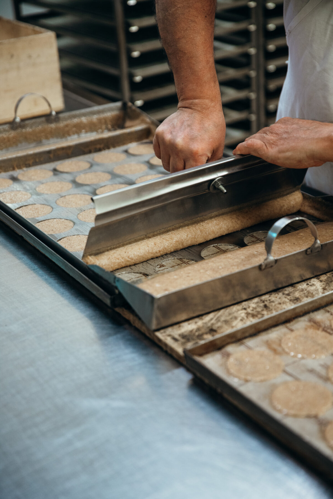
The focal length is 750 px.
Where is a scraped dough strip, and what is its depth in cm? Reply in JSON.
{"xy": [195, 233], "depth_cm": 116.8}
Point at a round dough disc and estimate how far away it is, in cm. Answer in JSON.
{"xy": [255, 365], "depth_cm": 91.8}
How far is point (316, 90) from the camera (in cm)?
128.3
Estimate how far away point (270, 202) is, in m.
1.242
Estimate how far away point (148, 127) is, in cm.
164.2
